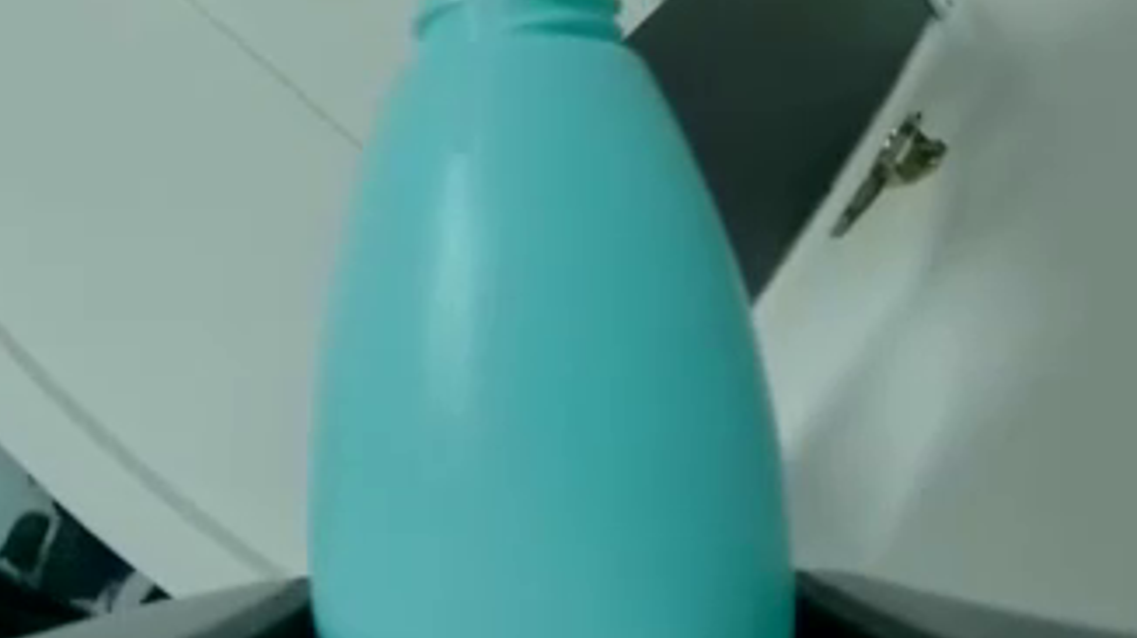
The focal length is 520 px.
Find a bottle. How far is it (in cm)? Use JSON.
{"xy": [549, 496], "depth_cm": 6.6}
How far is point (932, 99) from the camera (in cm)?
42.5
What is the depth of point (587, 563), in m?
0.065
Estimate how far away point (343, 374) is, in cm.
7.8
